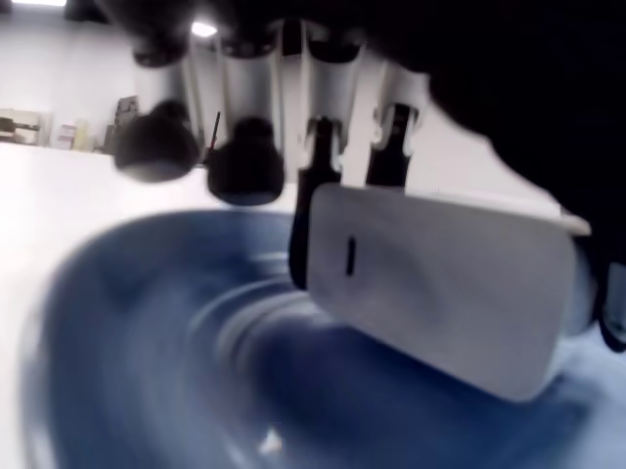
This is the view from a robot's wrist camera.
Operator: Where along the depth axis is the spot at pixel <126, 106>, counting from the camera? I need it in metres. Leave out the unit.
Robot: 4.19
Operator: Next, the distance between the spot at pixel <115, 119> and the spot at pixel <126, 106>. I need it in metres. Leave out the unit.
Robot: 0.22
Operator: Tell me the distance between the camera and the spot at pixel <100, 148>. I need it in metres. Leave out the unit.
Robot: 4.43
